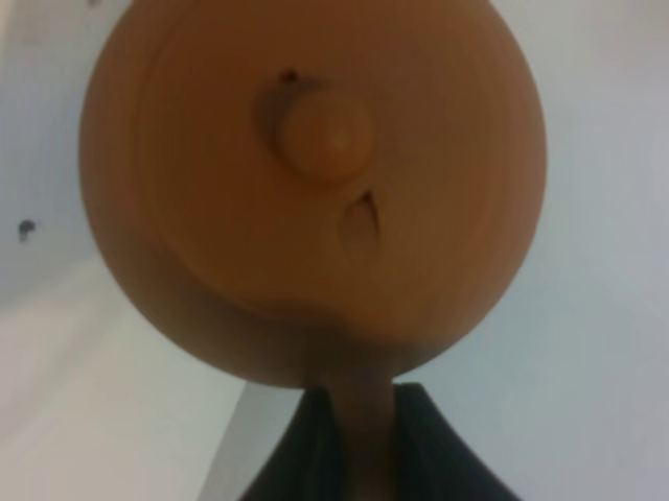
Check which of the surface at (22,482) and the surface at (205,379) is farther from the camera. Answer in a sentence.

In terms of distance to the camera, between the surface at (22,482) and the surface at (205,379) the larger belongs to the surface at (205,379).

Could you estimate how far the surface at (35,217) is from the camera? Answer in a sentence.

From where the picture was taken, the surface at (35,217) is about 19.6 cm away.

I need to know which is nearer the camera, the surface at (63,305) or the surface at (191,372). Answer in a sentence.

Of the surface at (63,305) and the surface at (191,372), the one in front from the camera's view is the surface at (63,305).

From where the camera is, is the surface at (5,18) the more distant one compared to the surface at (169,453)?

no

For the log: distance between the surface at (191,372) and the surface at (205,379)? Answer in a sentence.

The surface at (205,379) lies at a distance from the surface at (191,372) of about 1.4 cm.

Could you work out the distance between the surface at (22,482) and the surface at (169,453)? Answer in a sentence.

Taking depth into account, the surface at (22,482) and the surface at (169,453) are 8.0 cm apart.

